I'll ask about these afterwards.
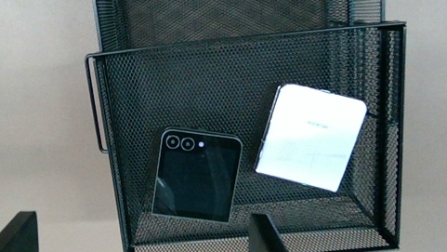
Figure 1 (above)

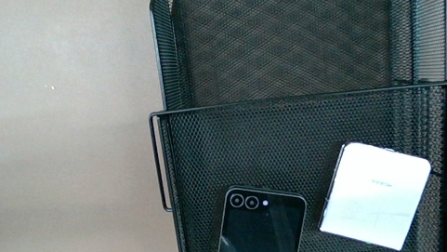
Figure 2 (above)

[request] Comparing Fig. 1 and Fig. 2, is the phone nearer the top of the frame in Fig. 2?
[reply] no
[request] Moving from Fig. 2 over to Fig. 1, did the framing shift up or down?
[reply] down
